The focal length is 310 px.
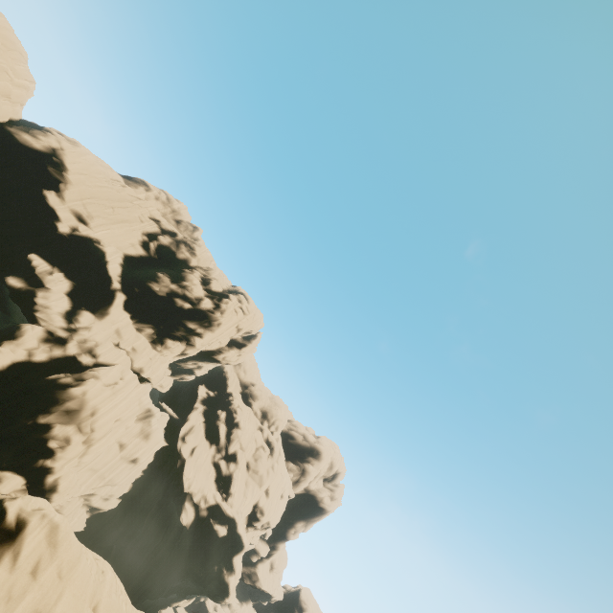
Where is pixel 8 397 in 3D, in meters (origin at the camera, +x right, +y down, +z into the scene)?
(-27.01, 8.19, 27.75)

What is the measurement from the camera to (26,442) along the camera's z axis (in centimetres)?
2867

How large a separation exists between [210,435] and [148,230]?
114ft

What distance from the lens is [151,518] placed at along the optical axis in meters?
39.4

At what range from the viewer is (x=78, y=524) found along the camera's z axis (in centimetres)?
3316

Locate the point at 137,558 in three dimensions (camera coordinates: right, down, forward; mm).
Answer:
(-20494, 30596, 37156)

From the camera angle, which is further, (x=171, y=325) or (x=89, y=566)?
(x=171, y=325)

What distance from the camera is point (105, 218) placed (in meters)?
41.0

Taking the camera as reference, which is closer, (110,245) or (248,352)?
(110,245)

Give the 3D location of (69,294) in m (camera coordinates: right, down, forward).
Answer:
(-26.51, -1.34, 34.28)

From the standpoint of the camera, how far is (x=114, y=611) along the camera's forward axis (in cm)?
1106

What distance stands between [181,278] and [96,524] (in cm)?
3115

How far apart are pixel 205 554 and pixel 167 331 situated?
1142 inches

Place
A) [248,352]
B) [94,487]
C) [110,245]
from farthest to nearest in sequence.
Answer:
[248,352]
[110,245]
[94,487]

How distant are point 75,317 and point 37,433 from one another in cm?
1139

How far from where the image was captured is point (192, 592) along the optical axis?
41.2m

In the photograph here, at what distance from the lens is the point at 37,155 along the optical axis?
120 feet

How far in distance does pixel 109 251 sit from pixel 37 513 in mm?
34427

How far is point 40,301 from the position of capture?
1223 inches

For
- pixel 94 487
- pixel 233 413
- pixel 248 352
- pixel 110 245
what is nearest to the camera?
pixel 94 487

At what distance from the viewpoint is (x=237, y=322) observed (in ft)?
154

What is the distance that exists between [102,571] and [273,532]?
8343 centimetres

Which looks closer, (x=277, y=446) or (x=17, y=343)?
(x=17, y=343)
